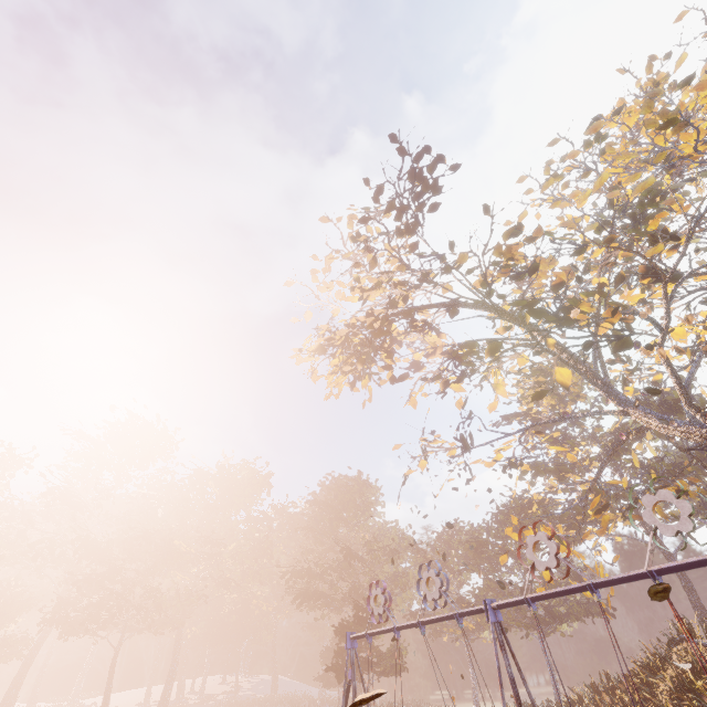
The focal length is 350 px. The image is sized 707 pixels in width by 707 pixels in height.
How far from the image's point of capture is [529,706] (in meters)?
30.1

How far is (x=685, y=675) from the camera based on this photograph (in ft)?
48.5

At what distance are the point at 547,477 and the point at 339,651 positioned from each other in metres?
24.7

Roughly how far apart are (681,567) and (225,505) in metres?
67.7

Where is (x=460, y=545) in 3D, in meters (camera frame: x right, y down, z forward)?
(15.40, 27.69, 51.06)

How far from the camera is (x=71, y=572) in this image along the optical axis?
4316cm

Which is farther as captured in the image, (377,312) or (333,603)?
(333,603)

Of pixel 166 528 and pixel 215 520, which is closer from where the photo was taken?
pixel 166 528

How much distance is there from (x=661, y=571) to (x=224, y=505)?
223 ft

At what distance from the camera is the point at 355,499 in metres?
50.5

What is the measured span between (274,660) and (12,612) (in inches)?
1717

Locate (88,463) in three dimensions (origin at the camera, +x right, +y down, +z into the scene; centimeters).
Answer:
(-4173, 1733, 5575)

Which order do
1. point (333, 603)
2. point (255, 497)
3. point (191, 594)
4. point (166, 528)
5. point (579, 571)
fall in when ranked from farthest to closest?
point (255, 497), point (166, 528), point (191, 594), point (333, 603), point (579, 571)

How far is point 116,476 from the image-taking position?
5878 centimetres

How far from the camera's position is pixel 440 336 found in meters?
20.0

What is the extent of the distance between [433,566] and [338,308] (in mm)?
42993

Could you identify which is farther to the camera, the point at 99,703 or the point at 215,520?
the point at 99,703

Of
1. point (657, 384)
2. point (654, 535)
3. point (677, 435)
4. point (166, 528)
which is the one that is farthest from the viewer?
point (166, 528)

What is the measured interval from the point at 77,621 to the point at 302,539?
40.7 m

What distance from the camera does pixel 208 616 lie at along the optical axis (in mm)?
68125

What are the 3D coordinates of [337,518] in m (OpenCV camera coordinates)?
(-2.29, 23.62, 50.56)

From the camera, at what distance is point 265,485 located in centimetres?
6900

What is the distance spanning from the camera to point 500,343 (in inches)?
614
